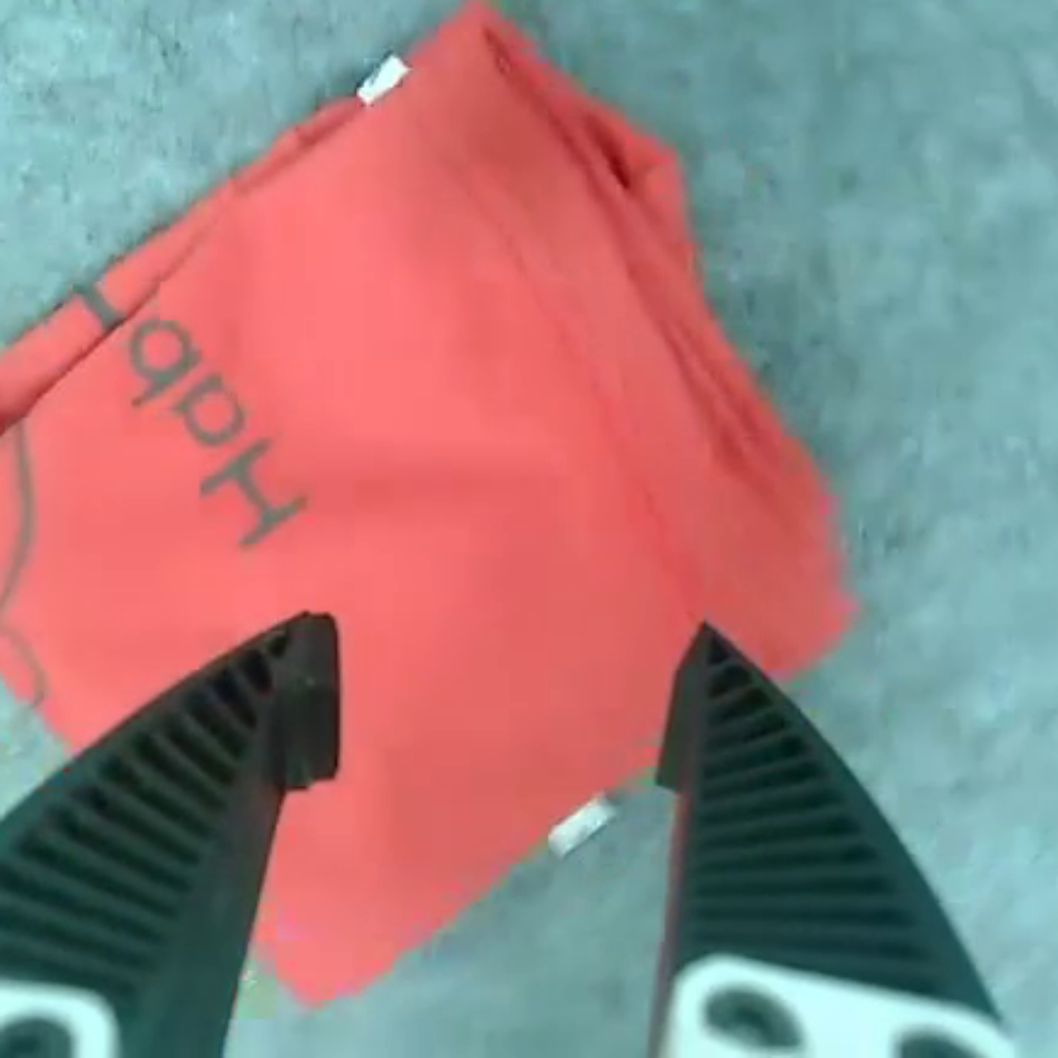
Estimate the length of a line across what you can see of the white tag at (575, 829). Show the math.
Actual span ≈ 1.7 cm
Edge pixels: (552, 847), (610, 803)
Apparent span = √((610 − 552)² + (847 − 803)²) = 73 px
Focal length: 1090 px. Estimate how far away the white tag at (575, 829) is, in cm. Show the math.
Distance from the camera = focal length × actual span / apparent span = 1090 × 1.7 / 73 = 25.4 cm
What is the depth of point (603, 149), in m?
0.218
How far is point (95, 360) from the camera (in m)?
0.224
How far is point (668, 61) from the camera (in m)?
0.216
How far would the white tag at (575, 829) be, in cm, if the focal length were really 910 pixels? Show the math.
Distance from the camera = focal length × actual span / apparent span = 910 × 1.7 / 73 = 21.2 cm
